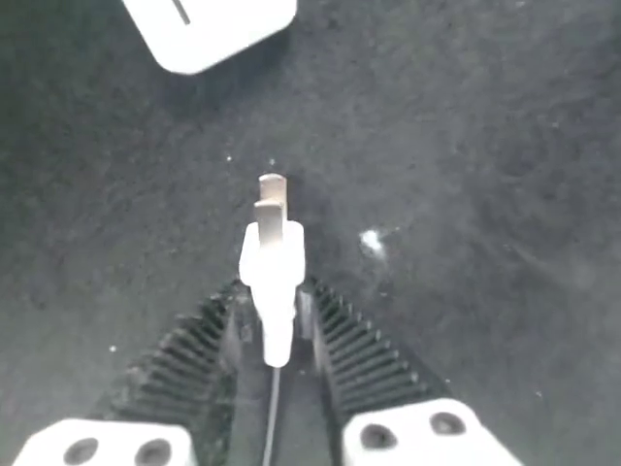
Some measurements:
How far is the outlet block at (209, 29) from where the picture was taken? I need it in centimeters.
8.4
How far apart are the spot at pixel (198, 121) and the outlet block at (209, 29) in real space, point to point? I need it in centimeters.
2.7
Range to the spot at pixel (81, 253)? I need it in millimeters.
116
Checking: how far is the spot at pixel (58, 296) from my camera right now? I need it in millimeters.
120
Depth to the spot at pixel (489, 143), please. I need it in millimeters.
115
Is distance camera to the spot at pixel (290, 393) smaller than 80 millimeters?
no
